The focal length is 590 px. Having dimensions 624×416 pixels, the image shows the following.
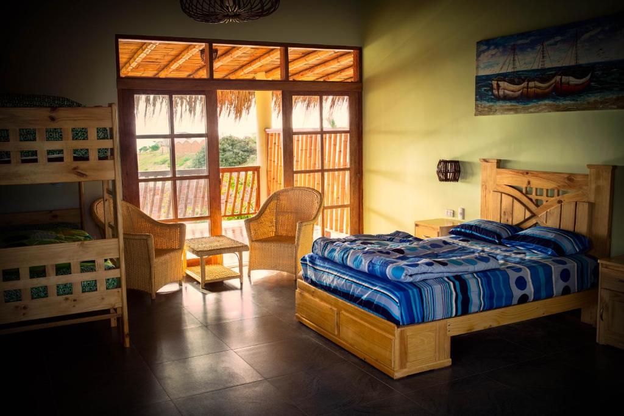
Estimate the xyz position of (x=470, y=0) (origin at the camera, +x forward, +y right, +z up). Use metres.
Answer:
(5.52, 1.48, 1.93)

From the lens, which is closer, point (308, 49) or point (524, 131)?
point (524, 131)

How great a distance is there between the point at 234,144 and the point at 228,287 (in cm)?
562

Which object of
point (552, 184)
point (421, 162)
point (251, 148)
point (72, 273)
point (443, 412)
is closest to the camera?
point (443, 412)

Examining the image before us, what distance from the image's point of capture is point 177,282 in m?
5.97

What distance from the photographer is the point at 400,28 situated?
6.40 m

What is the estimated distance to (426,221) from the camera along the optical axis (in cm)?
588

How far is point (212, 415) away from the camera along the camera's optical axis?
3.16 metres

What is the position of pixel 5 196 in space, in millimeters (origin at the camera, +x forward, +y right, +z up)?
(5301, -2737, 103)

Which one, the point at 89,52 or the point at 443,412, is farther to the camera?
the point at 89,52

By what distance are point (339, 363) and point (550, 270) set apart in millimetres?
1617

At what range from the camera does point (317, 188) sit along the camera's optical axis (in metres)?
7.08

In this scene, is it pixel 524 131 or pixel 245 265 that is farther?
pixel 245 265

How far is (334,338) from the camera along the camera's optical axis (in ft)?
13.7

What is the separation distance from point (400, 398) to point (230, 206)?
6.64 meters

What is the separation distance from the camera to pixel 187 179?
6.26m

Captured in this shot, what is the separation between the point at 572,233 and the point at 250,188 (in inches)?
208

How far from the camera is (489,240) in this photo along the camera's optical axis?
489cm

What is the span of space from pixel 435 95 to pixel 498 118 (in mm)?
889

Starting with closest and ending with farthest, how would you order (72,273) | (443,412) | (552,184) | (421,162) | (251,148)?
(443,412) < (72,273) < (552,184) < (421,162) < (251,148)

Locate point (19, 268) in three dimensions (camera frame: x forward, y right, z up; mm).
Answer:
(3832, -1888, -390)

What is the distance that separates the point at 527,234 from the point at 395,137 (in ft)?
7.55

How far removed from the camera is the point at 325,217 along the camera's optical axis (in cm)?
713
